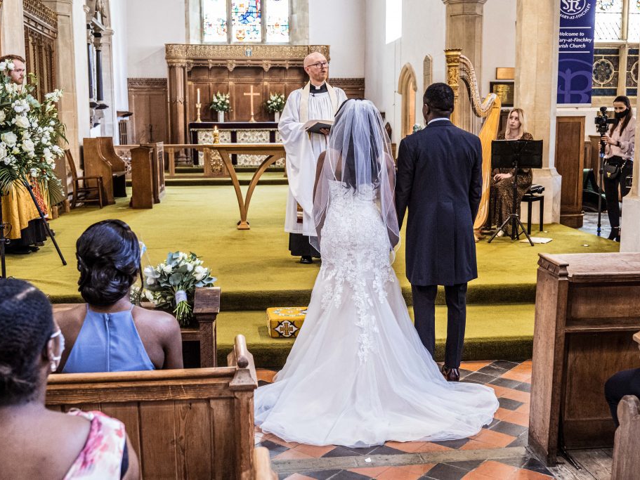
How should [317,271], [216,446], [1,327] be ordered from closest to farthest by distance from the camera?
1. [1,327]
2. [216,446]
3. [317,271]

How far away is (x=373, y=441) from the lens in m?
3.50

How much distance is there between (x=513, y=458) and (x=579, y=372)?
51 cm

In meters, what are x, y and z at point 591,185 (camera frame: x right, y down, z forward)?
(4.35, -0.88, 11.79)

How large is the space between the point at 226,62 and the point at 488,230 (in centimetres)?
1130

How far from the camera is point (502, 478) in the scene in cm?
320

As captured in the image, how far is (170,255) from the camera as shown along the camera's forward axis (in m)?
3.25

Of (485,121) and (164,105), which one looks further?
(164,105)

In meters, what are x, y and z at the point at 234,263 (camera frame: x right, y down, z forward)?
(-0.74, 0.20, 6.38)

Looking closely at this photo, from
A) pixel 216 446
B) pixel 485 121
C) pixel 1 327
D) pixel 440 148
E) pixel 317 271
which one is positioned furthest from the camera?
pixel 485 121

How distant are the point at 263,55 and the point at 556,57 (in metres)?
10.1

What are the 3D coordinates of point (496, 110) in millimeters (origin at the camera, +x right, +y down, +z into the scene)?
(1773, -1300, 7396)

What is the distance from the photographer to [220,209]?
10198 mm

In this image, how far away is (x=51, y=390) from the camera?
6.30 feet

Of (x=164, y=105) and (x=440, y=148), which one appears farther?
(x=164, y=105)

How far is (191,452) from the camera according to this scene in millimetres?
2014

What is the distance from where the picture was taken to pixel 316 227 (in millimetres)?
4117

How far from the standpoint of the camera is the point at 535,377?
3.51m

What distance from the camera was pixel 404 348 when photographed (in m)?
3.91

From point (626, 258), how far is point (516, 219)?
4.08 m

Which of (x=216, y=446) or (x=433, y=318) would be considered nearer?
(x=216, y=446)

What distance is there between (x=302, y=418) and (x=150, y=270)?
112 cm

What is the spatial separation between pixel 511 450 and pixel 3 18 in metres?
7.36
